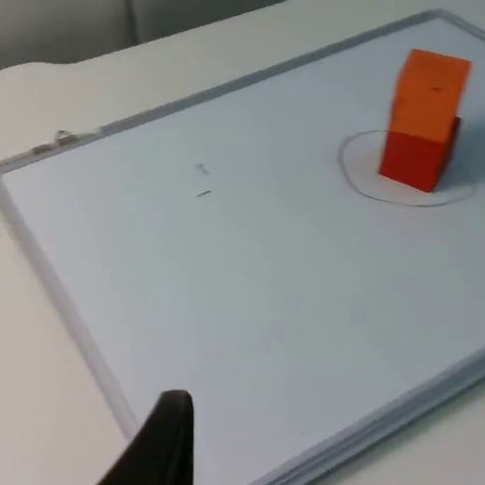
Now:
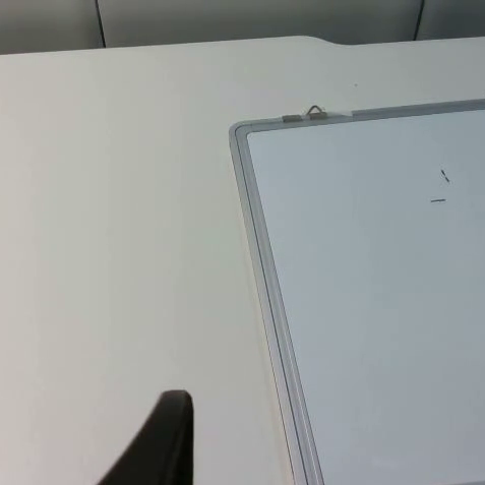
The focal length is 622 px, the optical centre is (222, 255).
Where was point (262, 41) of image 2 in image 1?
out of view
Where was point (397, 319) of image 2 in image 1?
[198, 316]
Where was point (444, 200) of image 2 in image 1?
[209, 192]
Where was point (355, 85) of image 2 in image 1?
[96, 101]
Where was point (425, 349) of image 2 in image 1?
[230, 334]
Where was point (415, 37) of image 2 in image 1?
[139, 41]
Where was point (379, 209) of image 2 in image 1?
[153, 216]
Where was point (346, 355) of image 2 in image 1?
[162, 366]
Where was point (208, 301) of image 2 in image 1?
[8, 362]
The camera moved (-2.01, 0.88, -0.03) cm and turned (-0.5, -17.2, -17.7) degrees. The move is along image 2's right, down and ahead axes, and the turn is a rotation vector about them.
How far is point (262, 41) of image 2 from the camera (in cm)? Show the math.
Same point in image 1: out of view, so can't triangulate
Estimated depth ≈ 75.5 cm
